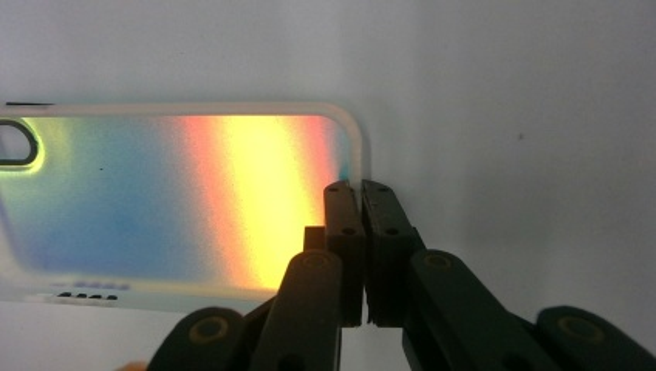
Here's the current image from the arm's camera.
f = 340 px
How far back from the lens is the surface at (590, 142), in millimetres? ~92 mm.
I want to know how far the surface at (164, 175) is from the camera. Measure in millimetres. ~117 mm.
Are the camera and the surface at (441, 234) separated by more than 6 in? Nope.
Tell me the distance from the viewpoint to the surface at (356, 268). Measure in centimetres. ~7.4 cm.
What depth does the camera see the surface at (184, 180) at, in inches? ~4.6 in.
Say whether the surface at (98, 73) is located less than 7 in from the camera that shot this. Yep.
